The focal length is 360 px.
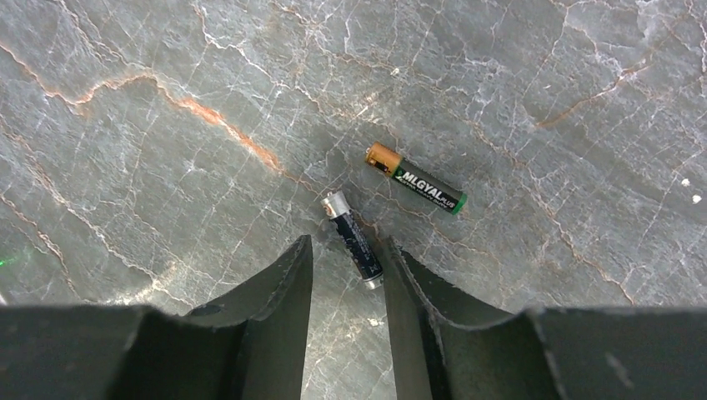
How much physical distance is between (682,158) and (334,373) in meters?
0.16

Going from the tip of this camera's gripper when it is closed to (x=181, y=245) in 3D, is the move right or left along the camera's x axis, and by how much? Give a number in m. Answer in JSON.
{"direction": "left", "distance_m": 0.079}

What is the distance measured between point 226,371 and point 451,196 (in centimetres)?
10.9

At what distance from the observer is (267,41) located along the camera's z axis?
5.96 inches

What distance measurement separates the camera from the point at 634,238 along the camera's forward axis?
0.14 metres

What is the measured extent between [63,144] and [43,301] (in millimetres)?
84

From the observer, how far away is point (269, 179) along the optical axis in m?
0.16

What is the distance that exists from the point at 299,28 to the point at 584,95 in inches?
4.49

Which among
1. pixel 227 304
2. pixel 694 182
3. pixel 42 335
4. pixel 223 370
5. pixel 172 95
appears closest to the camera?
pixel 42 335

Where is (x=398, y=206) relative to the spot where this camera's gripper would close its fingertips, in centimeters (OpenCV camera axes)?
(2.1, -1.5, 0.1)

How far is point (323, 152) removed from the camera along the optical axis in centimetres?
15.3

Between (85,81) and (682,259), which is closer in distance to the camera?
(682,259)

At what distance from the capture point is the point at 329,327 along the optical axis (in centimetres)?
16.3

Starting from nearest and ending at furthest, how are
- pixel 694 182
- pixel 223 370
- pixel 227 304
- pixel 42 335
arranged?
pixel 42 335, pixel 223 370, pixel 227 304, pixel 694 182

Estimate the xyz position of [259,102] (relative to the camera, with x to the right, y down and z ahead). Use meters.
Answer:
(-0.040, -0.042, 0.155)

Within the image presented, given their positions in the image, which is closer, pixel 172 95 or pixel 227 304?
pixel 227 304

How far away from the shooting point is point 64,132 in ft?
0.57

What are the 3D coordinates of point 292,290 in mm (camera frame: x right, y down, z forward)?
(-15, 23, 92)

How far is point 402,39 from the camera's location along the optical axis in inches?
5.60

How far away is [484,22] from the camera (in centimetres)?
13.6

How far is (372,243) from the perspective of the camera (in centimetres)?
15.4

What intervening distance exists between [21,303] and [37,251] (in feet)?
0.11

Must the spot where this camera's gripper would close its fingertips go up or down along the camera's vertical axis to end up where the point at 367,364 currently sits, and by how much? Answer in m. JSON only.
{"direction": "down", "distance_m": 0.057}

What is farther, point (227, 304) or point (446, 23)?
point (446, 23)

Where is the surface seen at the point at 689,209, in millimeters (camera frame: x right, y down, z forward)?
(126, 3, 133)

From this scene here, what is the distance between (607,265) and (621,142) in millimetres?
47

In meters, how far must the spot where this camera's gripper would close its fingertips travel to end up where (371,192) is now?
0.02
